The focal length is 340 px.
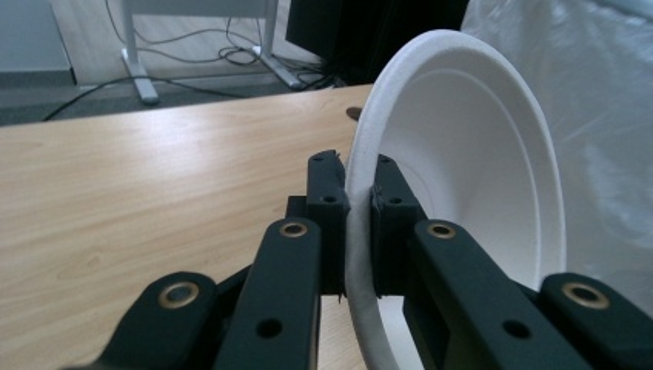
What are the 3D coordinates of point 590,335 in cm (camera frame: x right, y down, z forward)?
(4.1, 2.3, 5.1)

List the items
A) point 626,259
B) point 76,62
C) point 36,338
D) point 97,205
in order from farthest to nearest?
point 76,62
point 97,205
point 36,338
point 626,259

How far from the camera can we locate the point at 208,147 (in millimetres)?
390

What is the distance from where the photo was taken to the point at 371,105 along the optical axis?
99 mm

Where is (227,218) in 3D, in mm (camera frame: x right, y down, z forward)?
(-95, 31, 320)

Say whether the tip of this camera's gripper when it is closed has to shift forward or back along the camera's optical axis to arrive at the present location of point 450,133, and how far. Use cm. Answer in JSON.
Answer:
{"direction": "forward", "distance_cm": 7.1}

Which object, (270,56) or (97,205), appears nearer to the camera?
(97,205)

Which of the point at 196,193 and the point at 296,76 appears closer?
the point at 196,193

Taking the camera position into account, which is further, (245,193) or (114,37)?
(114,37)

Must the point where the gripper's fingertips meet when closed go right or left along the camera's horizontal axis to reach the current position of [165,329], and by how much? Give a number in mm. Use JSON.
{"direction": "left", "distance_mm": 35}

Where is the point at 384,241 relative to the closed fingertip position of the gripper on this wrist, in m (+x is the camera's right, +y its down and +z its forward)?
(0.005, 0.012, -0.027)

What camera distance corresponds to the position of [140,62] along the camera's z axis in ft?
5.478

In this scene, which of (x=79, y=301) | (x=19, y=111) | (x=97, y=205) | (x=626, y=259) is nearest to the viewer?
(x=626, y=259)

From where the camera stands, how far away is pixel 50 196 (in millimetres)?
292

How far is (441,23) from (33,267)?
1621 mm

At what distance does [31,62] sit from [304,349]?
6.151 feet

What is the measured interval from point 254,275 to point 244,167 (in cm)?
32.9

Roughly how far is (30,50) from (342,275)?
183.8cm

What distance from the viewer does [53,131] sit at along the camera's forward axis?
0.350m

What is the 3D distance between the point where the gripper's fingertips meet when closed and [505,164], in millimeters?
122

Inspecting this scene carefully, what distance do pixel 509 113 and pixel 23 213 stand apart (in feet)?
1.203

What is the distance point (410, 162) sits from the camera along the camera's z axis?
184 millimetres

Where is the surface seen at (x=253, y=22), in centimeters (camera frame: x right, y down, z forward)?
(-52.2, -116.2, 237.6)

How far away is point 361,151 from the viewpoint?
3.76 inches

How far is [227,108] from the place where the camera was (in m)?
0.460

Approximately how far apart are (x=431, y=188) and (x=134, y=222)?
0.825 feet

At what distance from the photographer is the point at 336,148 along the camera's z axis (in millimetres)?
450
